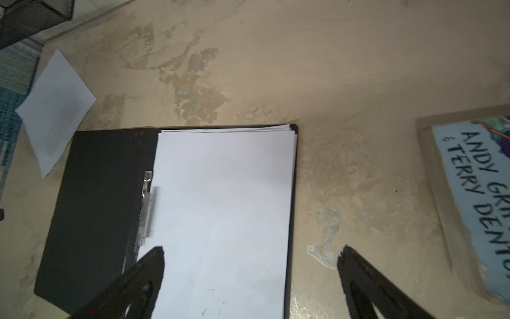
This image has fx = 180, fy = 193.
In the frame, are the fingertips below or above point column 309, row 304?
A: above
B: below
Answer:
A
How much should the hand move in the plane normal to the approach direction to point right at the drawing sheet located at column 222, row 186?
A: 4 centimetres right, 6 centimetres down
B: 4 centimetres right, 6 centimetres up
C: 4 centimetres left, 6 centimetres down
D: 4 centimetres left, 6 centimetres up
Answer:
C
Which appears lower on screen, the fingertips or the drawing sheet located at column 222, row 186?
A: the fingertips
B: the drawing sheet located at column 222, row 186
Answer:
A
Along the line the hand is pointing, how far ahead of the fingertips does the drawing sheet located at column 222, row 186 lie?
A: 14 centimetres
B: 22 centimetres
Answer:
A
